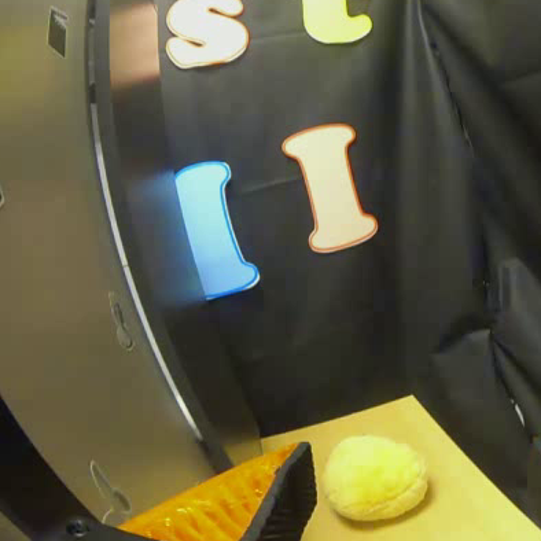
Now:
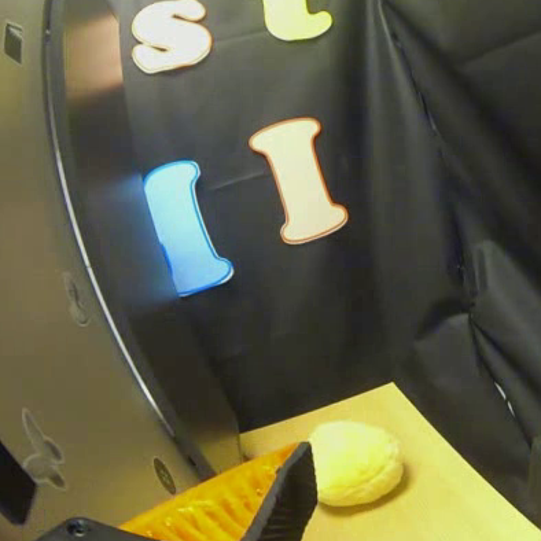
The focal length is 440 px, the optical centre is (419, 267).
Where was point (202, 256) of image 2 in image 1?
[229, 259]
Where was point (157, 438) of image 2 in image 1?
[198, 459]
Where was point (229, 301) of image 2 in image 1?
[254, 306]
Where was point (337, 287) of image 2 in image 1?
[360, 297]
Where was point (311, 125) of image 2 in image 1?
[345, 132]
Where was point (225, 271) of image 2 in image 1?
[252, 276]
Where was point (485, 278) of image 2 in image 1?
[508, 295]
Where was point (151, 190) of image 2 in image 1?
[182, 189]
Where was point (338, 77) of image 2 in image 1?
[375, 84]
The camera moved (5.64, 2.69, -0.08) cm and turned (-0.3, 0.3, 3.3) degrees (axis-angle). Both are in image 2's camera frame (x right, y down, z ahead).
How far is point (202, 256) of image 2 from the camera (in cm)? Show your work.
In image 1: (229, 259)
Lens distortion: too large to triangulate
Depth: about 82.9 cm
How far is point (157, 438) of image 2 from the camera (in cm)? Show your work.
In image 1: (198, 459)
Lens distortion: too large to triangulate
Depth: about 34.0 cm
